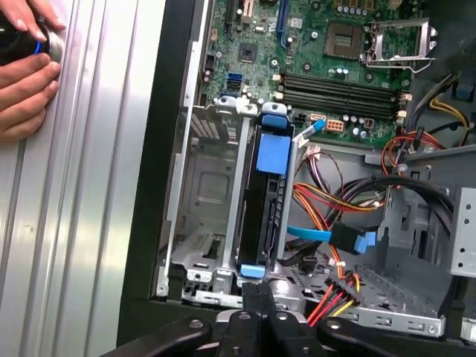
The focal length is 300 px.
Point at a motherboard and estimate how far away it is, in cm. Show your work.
Pixel: (293, 52)
Edges: (206, 51), (411, 75)
Span in pixels = √((411 − 206)² + (75 − 51)²) = 206 px
Real span ≈ 24.3 cm
Distance from the camera = focal length × real span / span in pixels = 300 × 24.3 / 206 = 35.4 cm
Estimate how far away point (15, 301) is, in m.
0.359
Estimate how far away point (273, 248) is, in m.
0.211
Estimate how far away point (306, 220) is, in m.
0.357
